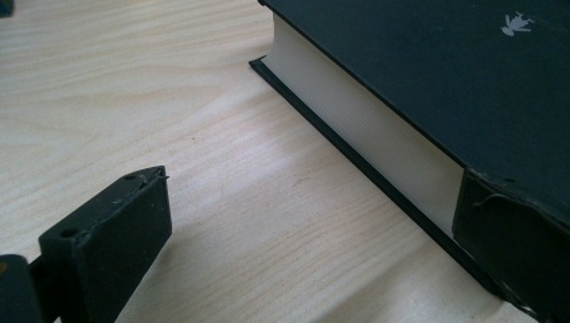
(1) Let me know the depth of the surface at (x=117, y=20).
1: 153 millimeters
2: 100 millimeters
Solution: 1
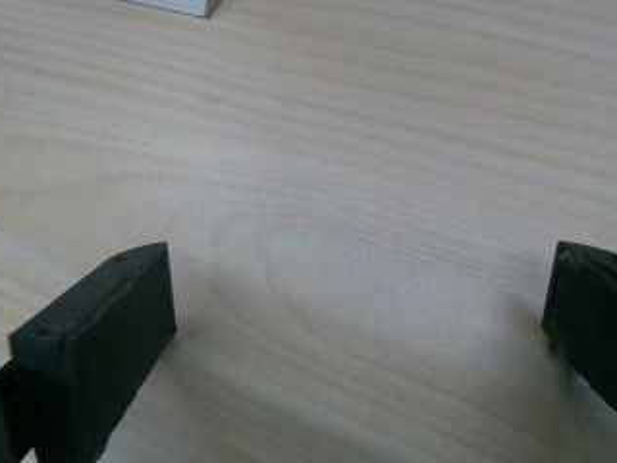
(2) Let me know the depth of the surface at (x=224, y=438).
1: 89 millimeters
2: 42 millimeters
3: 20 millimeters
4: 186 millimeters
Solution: 1
